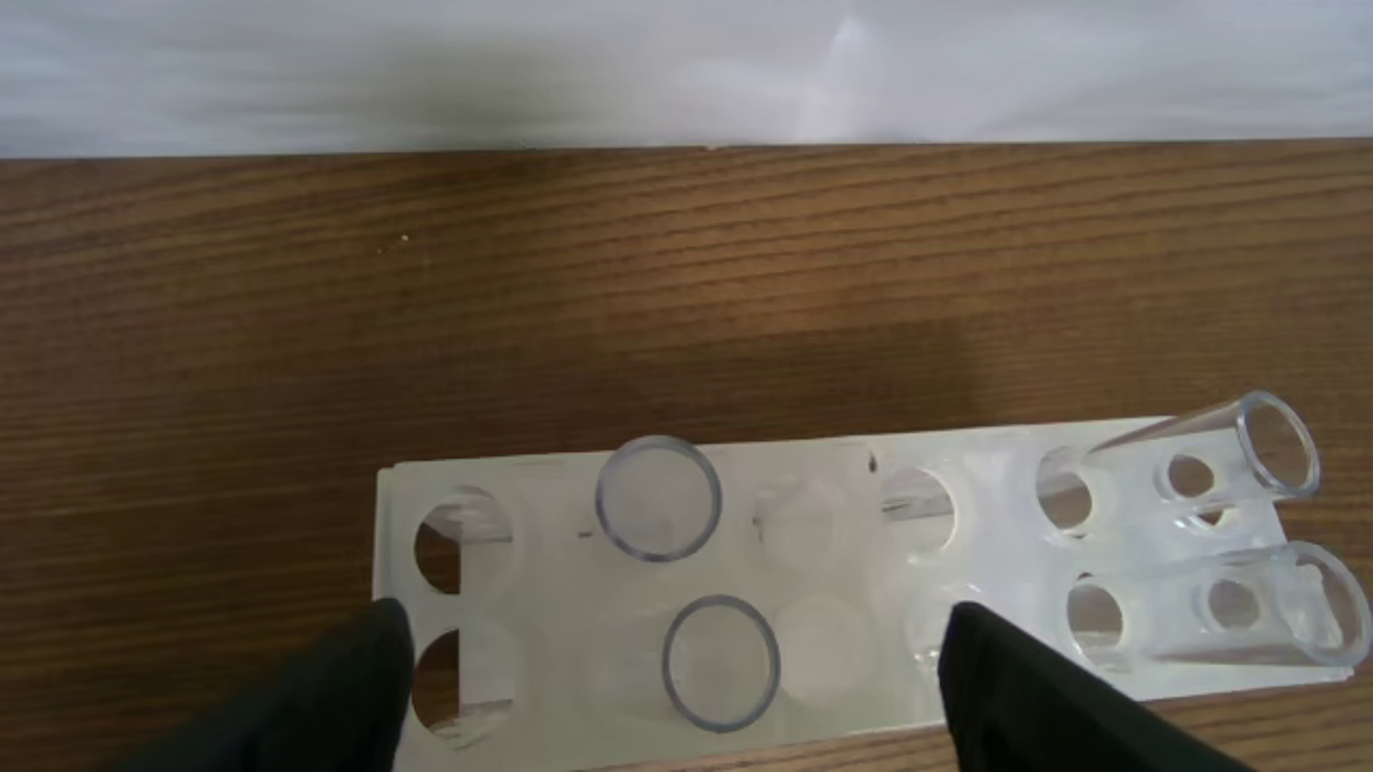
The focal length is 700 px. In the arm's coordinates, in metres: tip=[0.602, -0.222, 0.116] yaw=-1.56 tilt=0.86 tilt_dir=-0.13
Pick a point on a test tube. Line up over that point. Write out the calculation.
Test tube: pixel (659, 496)
Spot straight below the gripper: (654, 649)
Gap right in the image ≈ -0.001 m
Gap up in the image ≈ 0.028 m
Image right, in the arm's axes = (cos(yaw), sin(yaw)) = (cos(-1.56), sin(-1.56)) = (0.011, -1.000)
Image up, in the arm's axes = (-sin(yaw), cos(yaw)) = (1.000, 0.011)
Move = gap right · image right + gap up · image up = -0.001 · (0.011, -1.000) + 0.028 · (1.000, 0.011) = (0.028, 0.001) m
Target = tip + move = (0.602, -0.222) + (0.028, 0.001) = (0.630, -0.221) m
Distance to move = √(0.028² + 0.001²) = 0.028 m
Already lined up (within 0.02 m)? 0.028 ≥ 0.02, so no
